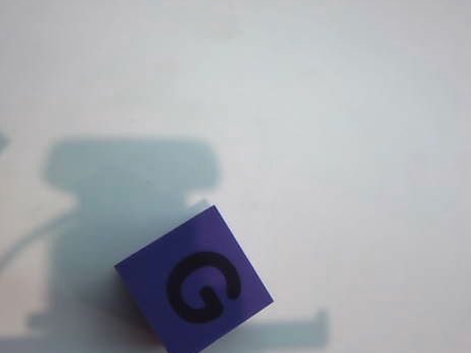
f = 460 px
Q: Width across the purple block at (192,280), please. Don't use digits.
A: Five centimetres
